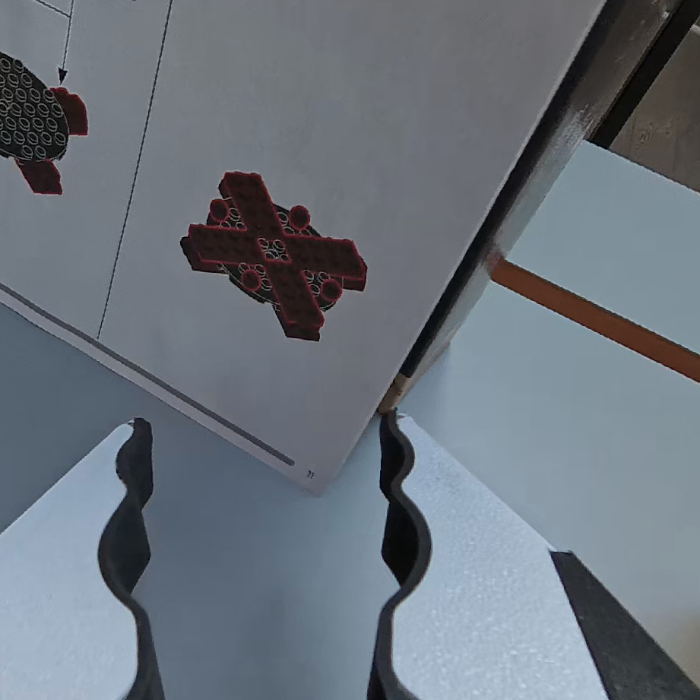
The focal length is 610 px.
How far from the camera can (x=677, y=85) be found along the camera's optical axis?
287.1 cm

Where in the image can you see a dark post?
[610, 59]

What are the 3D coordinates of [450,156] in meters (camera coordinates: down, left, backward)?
(-0.042, -0.021, -0.157)

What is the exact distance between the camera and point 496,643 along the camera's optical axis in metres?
0.075

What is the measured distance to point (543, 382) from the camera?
27.4 cm

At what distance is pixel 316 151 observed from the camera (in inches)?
6.63

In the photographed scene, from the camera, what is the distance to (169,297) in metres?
0.197

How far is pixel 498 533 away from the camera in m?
0.096

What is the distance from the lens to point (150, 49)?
174 mm

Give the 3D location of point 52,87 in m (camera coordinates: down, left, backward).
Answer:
(-0.073, 0.087, -0.185)

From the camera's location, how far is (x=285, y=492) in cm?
19.9
